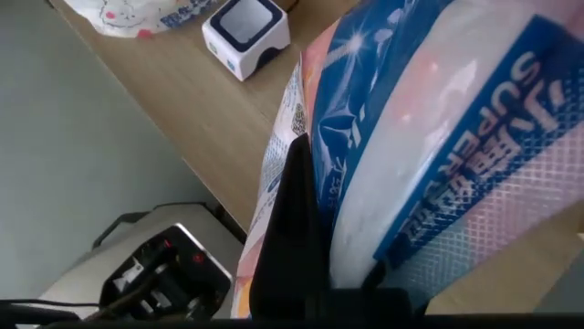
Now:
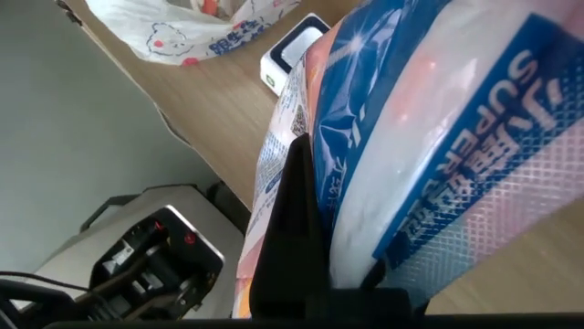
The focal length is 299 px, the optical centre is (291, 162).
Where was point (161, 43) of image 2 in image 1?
[113, 14]
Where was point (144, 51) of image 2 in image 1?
[99, 24]
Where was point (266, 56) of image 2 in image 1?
[207, 23]
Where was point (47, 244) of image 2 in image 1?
[41, 229]
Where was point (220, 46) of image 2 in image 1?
[170, 19]
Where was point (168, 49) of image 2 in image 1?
[120, 21]
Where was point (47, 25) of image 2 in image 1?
[51, 24]
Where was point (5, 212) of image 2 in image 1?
[3, 198]
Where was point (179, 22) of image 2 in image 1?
out of view
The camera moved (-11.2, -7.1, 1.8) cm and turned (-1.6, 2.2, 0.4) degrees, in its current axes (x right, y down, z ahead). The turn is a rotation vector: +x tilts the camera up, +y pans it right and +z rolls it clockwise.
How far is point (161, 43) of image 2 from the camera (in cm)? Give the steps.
Same point in image 1: (113, 14)
Lens distortion: small
With the camera's turn undone = (113, 14) rotated by (1.6, -2.2, -0.4) degrees = (93, 1)
Shift in x = 93 - 161 = -68 px
Pixels from centre = 93 - 291 = -198 px
Depth = (focal length · move right - pixels from centre · move ahead) / shift = (299 · (-11.2) - (-198) · 1.8) / (-68) = (-3348.8 - (-356.4)) / (-68) = -2992.4 / (-68) = 44.0 cm
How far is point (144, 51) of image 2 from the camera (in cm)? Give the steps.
Same point in image 1: (99, 24)
Lens distortion: small
With the camera's turn undone = (99, 24) rotated by (1.6, -2.2, -0.4) degrees = (79, 11)
Shift in x = 79 - 144 = -65 px
Pixels from centre = 79 - 291 = -212 px
Depth = (focal length · move right - pixels from centre · move ahead) / shift = (299 · (-11.2) - (-212) · 1.8) / (-65) = (-3348.8 - (-381.6)) / (-65) = -2967.2 / (-65) = 45.6 cm
